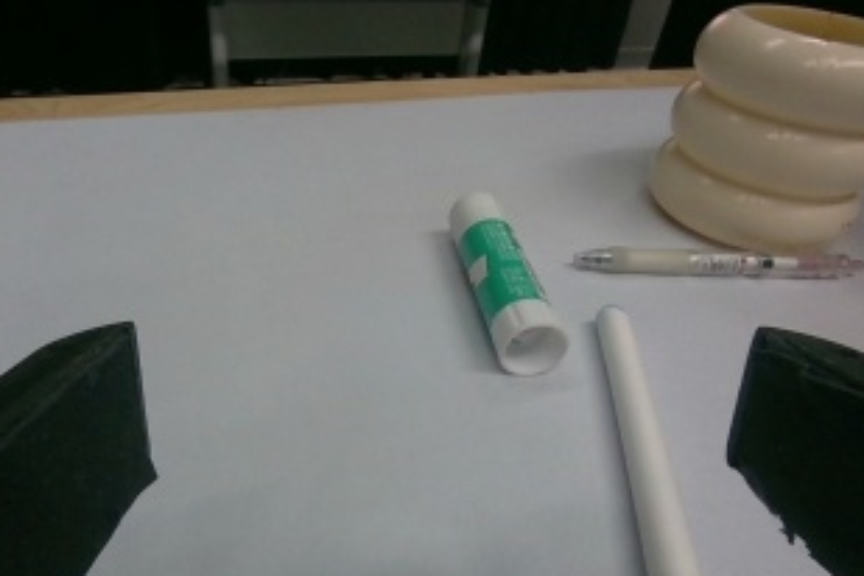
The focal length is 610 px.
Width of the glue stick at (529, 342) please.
23 millimeters
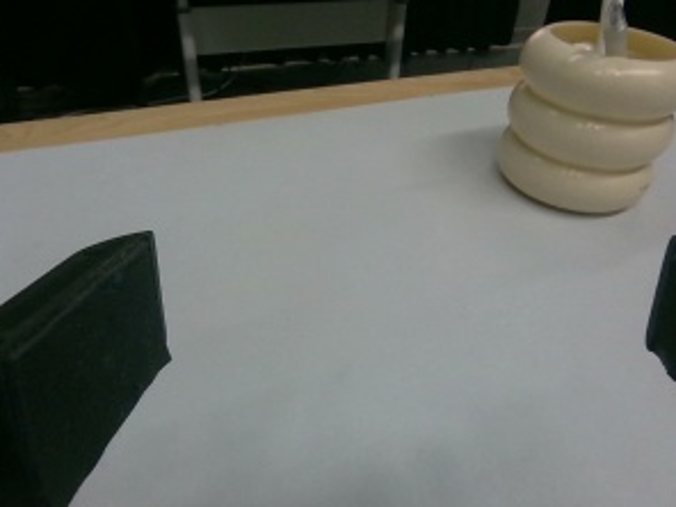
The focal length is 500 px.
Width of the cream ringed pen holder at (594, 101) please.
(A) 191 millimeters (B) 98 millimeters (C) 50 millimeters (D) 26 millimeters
(B) 98 millimeters
